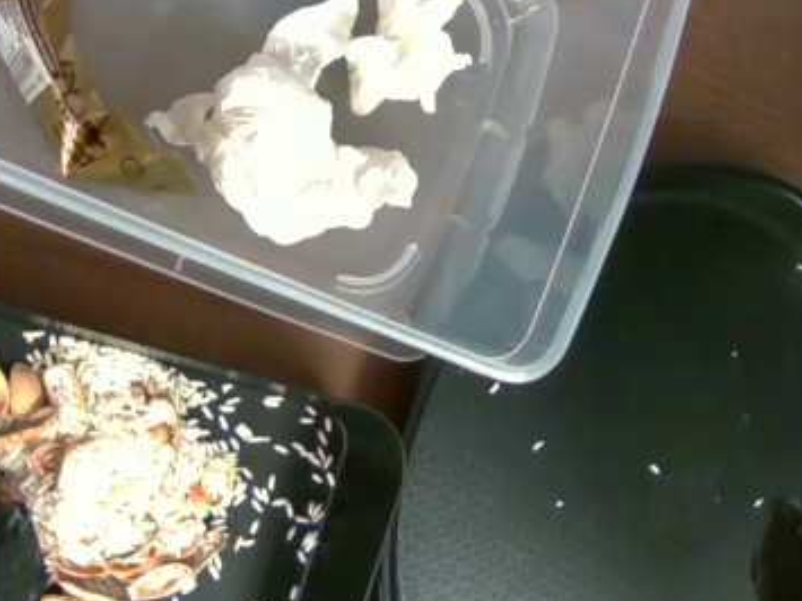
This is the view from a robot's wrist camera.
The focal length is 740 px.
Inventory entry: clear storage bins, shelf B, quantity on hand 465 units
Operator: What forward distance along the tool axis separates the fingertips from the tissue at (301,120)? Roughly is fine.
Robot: The tissue at (301,120) lies ahead of the gripper tips, along the gripper axis, by 185 millimetres.
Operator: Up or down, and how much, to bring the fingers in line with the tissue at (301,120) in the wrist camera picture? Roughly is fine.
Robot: In the wrist camera image, the vertical offset of the tissue at (301,120) from the gripper's pointing line is 9 millimetres up.
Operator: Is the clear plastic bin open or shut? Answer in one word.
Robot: Open
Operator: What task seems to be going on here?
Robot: Rubbish and food scraps seem to be getting sorted, with crumpled tissues and a wrapper in the clear bin and food scraps on a black tray.
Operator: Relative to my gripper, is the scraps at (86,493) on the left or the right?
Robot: The side of the gripper that the scraps at (86,493) is on is the left.
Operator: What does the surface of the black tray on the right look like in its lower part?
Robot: It has a fine, bumpy texture with a few small white grains scattered on it.
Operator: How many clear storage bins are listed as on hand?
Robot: 465 units
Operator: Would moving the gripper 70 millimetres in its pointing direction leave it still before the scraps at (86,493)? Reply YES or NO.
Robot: YES.
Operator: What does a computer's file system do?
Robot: It organises how files are stored on a drive and keeps track of where to find them.
